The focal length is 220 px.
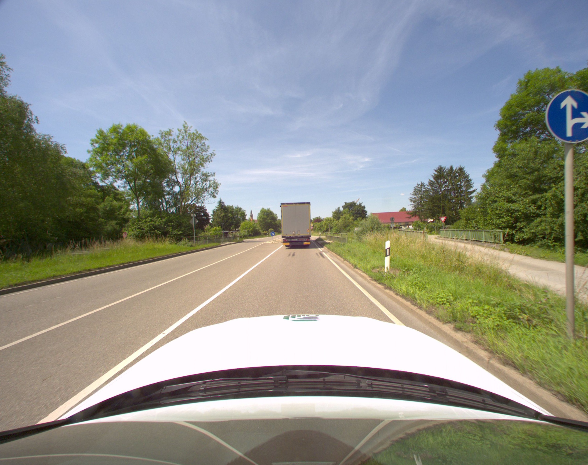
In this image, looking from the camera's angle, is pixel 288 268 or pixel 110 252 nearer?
pixel 288 268

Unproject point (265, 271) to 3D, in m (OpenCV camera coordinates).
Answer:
(-1.27, 1.54, 8.53)

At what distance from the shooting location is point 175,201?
104 feet

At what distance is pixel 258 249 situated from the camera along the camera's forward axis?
63.0 feet

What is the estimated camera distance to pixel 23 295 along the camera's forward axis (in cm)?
596

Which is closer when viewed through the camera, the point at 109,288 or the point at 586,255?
the point at 109,288

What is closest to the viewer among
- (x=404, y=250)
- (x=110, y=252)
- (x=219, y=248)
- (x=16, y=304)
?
(x=16, y=304)

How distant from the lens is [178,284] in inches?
262

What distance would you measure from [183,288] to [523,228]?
20.2 metres

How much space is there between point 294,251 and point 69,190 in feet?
60.0

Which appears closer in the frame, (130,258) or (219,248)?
(130,258)

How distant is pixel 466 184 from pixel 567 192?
76701 mm

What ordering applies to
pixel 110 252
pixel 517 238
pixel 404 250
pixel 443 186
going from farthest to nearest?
pixel 443 186 → pixel 517 238 → pixel 110 252 → pixel 404 250

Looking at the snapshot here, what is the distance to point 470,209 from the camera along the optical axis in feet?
71.6

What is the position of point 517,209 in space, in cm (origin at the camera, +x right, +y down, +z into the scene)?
(1503, -143, 1509)

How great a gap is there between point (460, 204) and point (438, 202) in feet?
21.2

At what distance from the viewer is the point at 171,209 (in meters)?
36.9

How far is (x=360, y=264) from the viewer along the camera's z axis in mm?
8301

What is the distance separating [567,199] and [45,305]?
21643 millimetres

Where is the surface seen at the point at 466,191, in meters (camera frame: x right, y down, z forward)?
(57.17, -13.14, 74.87)

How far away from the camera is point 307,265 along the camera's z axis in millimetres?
9934

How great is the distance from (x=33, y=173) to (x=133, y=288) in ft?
63.7

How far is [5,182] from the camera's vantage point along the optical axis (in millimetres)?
13338
